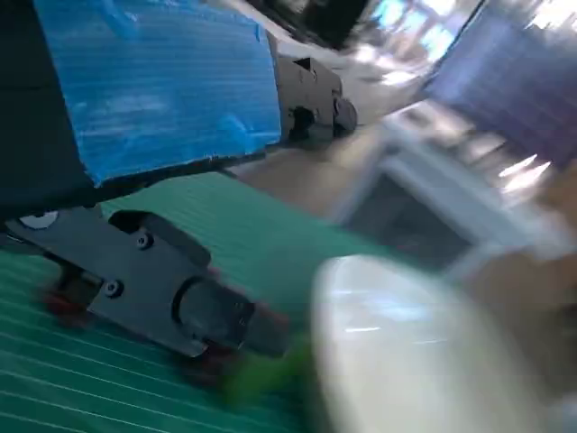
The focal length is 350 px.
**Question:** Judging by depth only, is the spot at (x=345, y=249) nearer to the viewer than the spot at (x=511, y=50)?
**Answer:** yes

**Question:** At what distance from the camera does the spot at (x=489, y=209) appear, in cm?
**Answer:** 136.2 cm

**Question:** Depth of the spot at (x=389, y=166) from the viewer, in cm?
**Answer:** 140.8 cm

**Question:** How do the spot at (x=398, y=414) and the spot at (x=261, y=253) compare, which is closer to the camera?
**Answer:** the spot at (x=398, y=414)

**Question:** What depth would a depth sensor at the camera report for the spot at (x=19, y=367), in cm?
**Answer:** 20.1 cm

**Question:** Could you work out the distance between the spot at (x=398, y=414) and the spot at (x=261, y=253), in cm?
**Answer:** 20.2 cm

